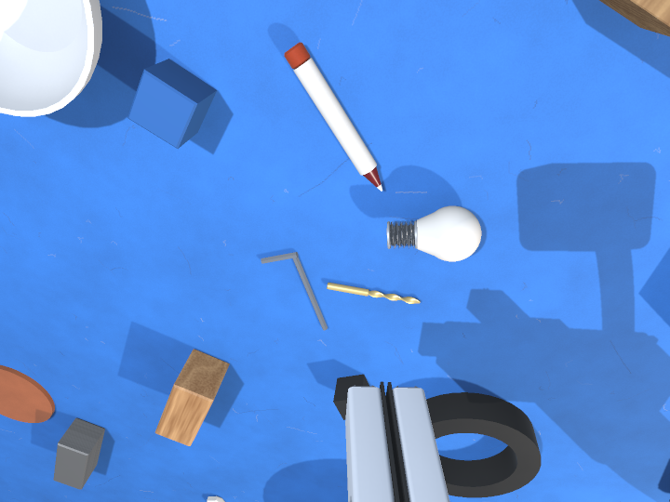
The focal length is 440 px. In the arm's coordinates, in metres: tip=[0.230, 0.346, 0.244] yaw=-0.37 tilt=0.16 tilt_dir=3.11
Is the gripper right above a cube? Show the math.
Cube: at (171, 102)
Where the gripper would land: (397, 161)
Gap right in the picture ≈ -0.114 m
Gap up in the picture ≈ 0.032 m
Picture right, in the arm's axes = (cos(yaw), sin(yaw)) = (cos(-0.37), sin(-0.37)) = (0.932, -0.362)
Picture up, in the arm's axes = (-sin(yaw), cos(yaw)) = (0.362, 0.932)
Move = gap right * picture right + gap up * picture up = -0.114 * (0.932, -0.362) + 0.032 * (0.362, 0.932) = (-0.095, 0.071) m
New position = tip + move = (0.230, 0.346) + (-0.095, 0.071) = (0.135, 0.417) m
Length of the move = sqrt((-0.095)^2 + 0.071^2) = 0.119 m
Lined up (within 0.02 m)? 0.119 >= 0.02, so no
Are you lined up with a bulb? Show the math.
Bulb: at (439, 233)
Where the gripper would land: (397, 161)
Gap right in the picture ≈ 0.028 m
Gap up in the picture ≈ -0.027 m
Picture right, in the arm's axes = (cos(yaw), sin(yaw)) = (cos(-0.37), sin(-0.37)) = (0.932, -0.362)
Picture up, in the arm's axes = (-sin(yaw), cos(yaw)) = (0.362, 0.932)
Move = gap right * picture right + gap up * picture up = 0.028 * (0.932, -0.362) + (-0.027) * (0.362, 0.932) = (0.016, -0.035) m
New position = tip + move = (0.230, 0.346) + (0.016, -0.035) = (0.246, 0.311) m
Length of the move = sqrt(0.016^2 + (-0.035)^2) = 0.038 m
Lined up (within 0.02 m)? 0.038 >= 0.02, so no
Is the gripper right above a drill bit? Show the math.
Drill bit: at (369, 293)
Where the gripper would land: (397, 161)
Gap right in the picture ≈ -0.007 m
Gap up in the picture ≈ -0.094 m
Picture right, in the arm's axes = (cos(yaw), sin(yaw)) = (cos(-0.37), sin(-0.37)) = (0.932, -0.362)
Picture up, in the arm's axes = (-sin(yaw), cos(yaw)) = (0.362, 0.932)
Move = gap right * picture right + gap up * picture up = -0.007 * (0.932, -0.362) + (-0.094) * (0.362, 0.932) = (-0.041, -0.085) m
New position = tip + move = (0.230, 0.346) + (-0.041, -0.085) = (0.189, 0.261) m
Length of the move = sqrt((-0.041)^2 + (-0.085)^2) = 0.094 m
Lined up (within 0.02 m)? 0.094 >= 0.02, so no
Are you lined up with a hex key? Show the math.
Hex key: at (303, 280)
Where the gripper would land: (397, 161)
Gap right in the picture ≈ -0.053 m
Gap up in the picture ≈ -0.090 m
Picture right, in the arm's axes = (cos(yaw), sin(yaw)) = (cos(-0.37), sin(-0.37)) = (0.932, -0.362)
Picture up, in the arm's axes = (-sin(yaw), cos(yaw)) = (0.362, 0.932)
Move = gap right * picture right + gap up * picture up = -0.053 * (0.932, -0.362) + (-0.090) * (0.362, 0.932) = (-0.082, -0.065) m
New position = tip + move = (0.230, 0.346) + (-0.082, -0.065) = (0.148, 0.281) m
Length of the move = sqrt((-0.082)^2 + (-0.065)^2) = 0.105 m
Lined up (within 0.02 m)? 0.105 >= 0.02, so no
